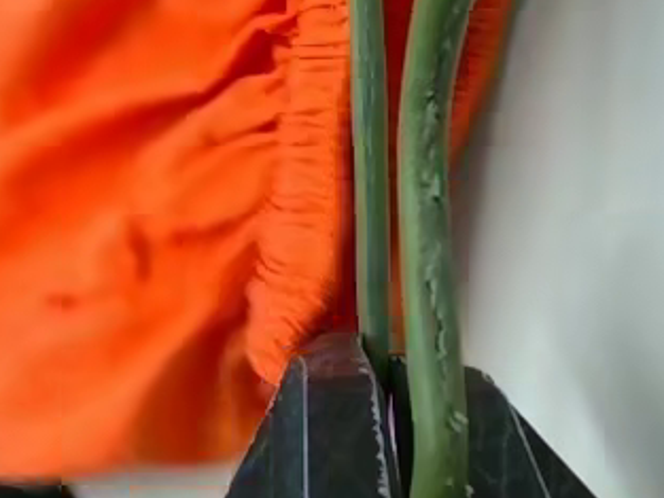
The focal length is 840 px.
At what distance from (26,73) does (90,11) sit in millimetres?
33

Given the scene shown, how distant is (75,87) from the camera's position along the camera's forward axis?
206 mm

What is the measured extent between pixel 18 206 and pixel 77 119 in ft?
0.098

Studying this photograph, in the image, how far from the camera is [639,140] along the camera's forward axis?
0.425 ft

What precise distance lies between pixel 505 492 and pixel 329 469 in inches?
0.55

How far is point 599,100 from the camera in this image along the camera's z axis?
13.5cm

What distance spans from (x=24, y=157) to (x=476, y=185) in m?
0.123

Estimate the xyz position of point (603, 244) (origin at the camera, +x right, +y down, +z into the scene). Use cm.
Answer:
(4.2, -0.1, 13.1)

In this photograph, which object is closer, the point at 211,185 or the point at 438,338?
the point at 438,338

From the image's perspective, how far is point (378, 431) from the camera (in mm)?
70

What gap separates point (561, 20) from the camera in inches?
5.55

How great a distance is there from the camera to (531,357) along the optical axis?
13.6 centimetres

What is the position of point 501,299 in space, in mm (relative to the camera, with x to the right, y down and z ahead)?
(28, 8, 141)

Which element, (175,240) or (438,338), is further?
(175,240)

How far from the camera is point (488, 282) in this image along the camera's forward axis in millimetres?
143

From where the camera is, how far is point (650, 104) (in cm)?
12.9

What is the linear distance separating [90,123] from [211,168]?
0.054 m

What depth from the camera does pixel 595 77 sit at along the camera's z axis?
0.446 feet

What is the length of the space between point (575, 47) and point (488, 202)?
0.092 feet

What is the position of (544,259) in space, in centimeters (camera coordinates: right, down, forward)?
(3.4, 0.2, 13.7)
